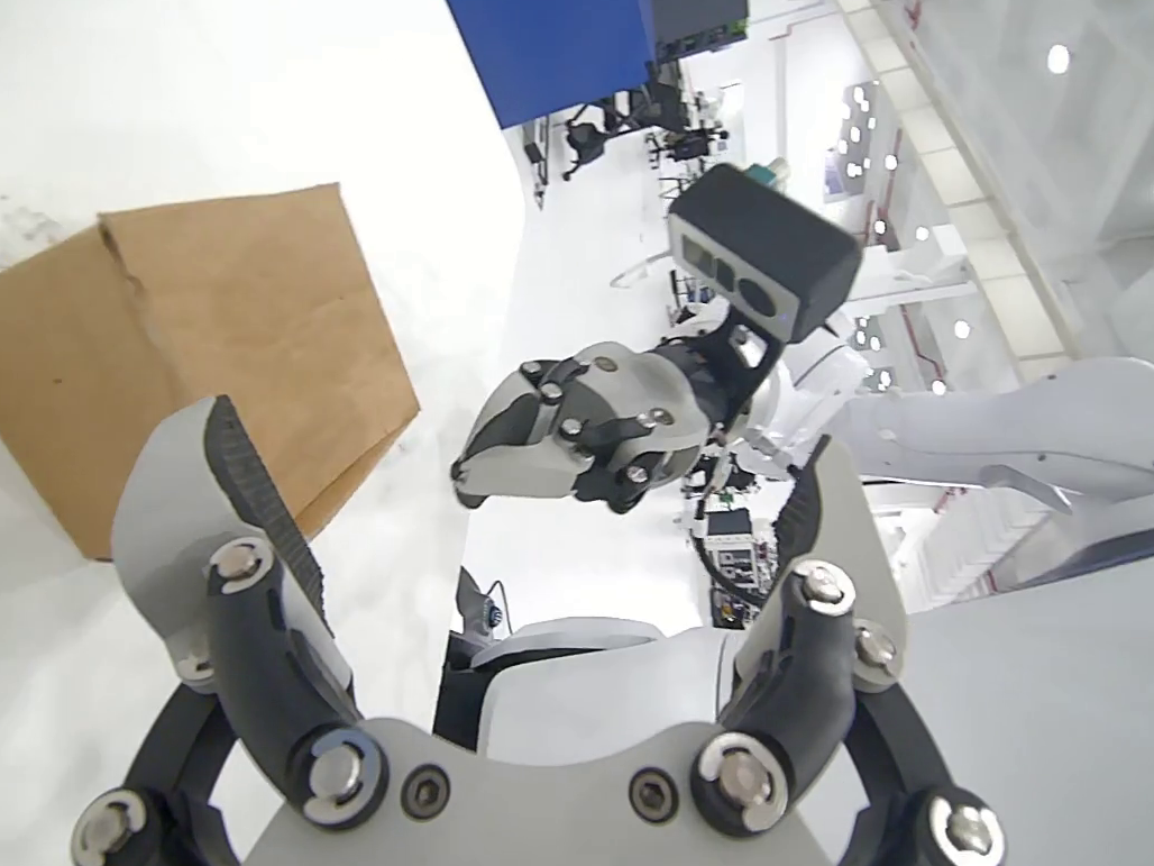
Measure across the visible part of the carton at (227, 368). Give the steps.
Real span ≈ 11.0 cm
Edges: (8, 451), (383, 310)
Span in pixels = sqrt((383 - 8)^2 + (451 - 310)^2) = 401 px
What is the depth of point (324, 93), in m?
0.28
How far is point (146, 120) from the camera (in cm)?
18.7
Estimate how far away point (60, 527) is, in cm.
15.1
